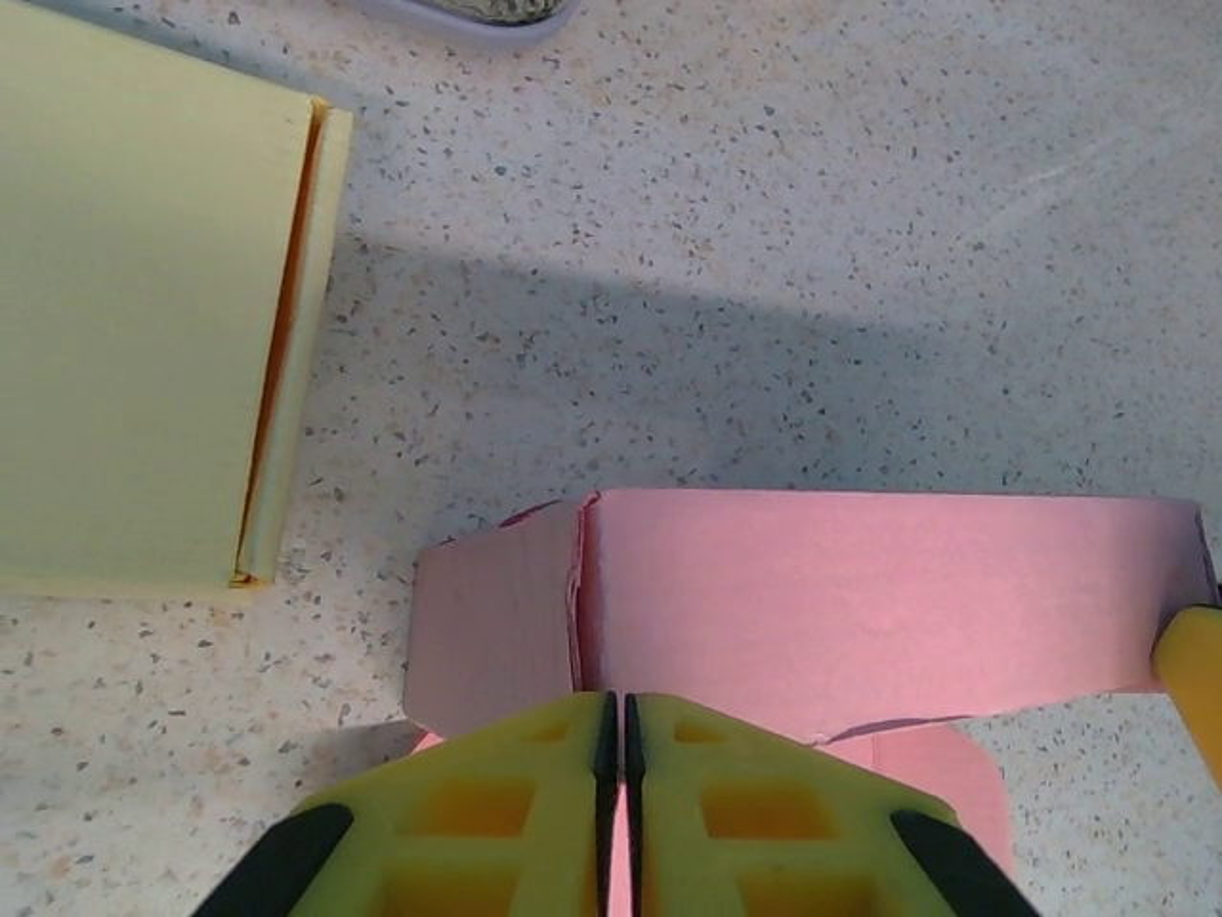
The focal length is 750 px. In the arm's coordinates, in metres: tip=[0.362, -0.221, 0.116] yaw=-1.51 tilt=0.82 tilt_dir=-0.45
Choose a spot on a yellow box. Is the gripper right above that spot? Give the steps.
Yellow box: pixel (134, 306)
Spot straight below the gripper: (504, 697)
Gap right in the image ≈ -0.067 m
Gap up in the image ≈ 0.068 m
Image right, in the arm's axes = (cos(yaw), sin(yaw)) = (cos(-1.51), sin(-1.51)) = (0.061, -0.998)
Image up, in the arm's axes = (-sin(yaw), cos(yaw)) = (0.998, 0.061)
Move = gap right * image right + gap up * image up = -0.067 * (0.061, -0.998) + 0.068 * (0.998, 0.061) = (0.064, 0.071) m
Goal = tip + move = (0.362, -0.221) + (0.064, 0.071) = (0.426, -0.150) m
Distance to move = sqrt(0.064^2 + 0.071^2) = 0.096 m
Lined up (within 0.02 m)? 0.096 >= 0.02, so no
